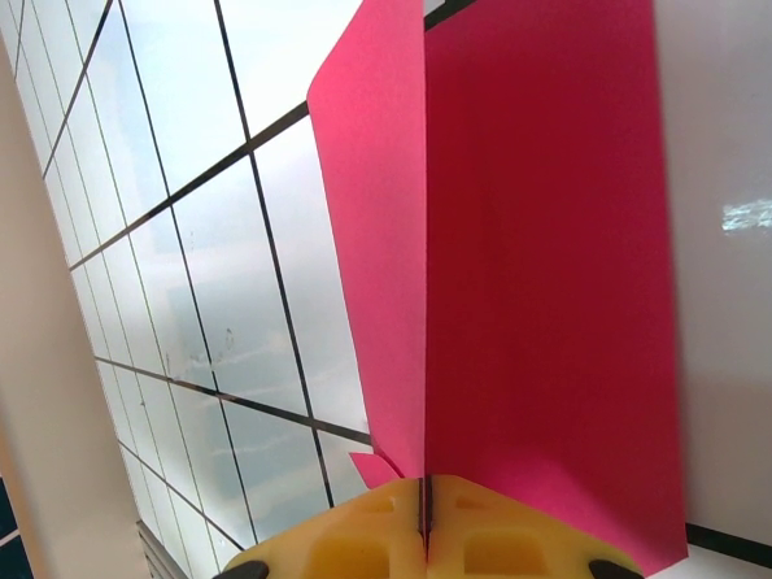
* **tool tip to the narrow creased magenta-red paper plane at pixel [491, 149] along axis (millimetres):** 34
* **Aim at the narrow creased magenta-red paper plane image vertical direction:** up
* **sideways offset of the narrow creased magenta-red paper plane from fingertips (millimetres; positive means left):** -12
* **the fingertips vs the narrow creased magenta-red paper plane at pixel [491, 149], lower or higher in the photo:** lower
